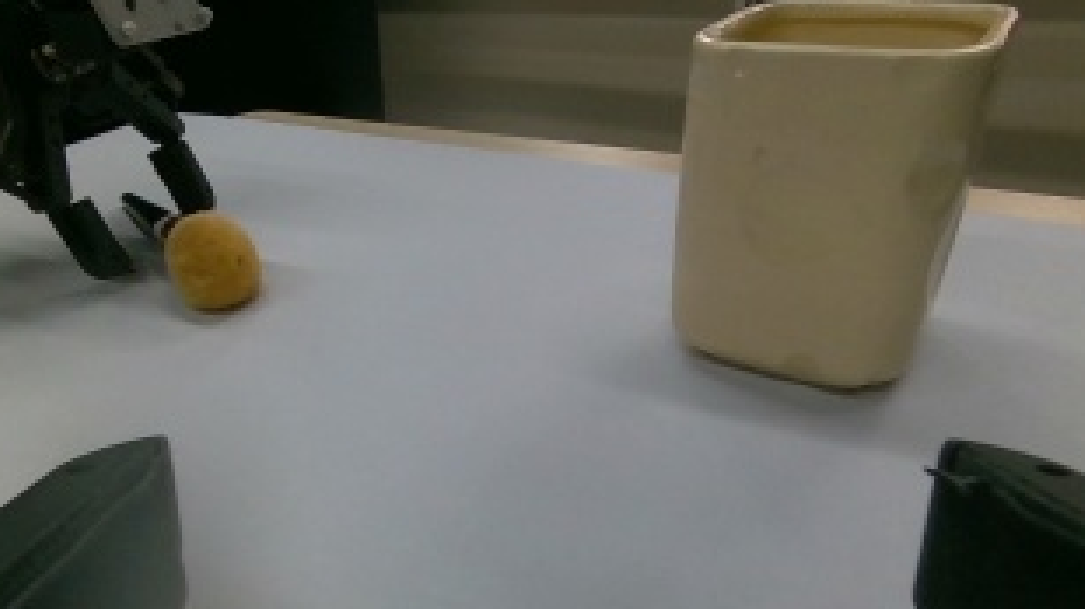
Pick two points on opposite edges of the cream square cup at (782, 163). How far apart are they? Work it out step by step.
Actual span ≈ 8.1 cm
Edges: (684, 139), (959, 208)
Apparent span = √((959 − 684)² + (208 − 139)²) = 284 px
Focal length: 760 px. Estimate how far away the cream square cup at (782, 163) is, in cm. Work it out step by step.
Distance = focal length × actual span / apparent span = 760 × 8.1 / 284 = 21.7 cm
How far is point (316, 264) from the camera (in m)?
0.379
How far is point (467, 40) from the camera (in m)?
1.618
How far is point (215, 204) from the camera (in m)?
0.461
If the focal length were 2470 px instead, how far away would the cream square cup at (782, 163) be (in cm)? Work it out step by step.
Distance = focal length × actual span / apparent span = 2470 × 8.1 / 284 = 70.4 cm
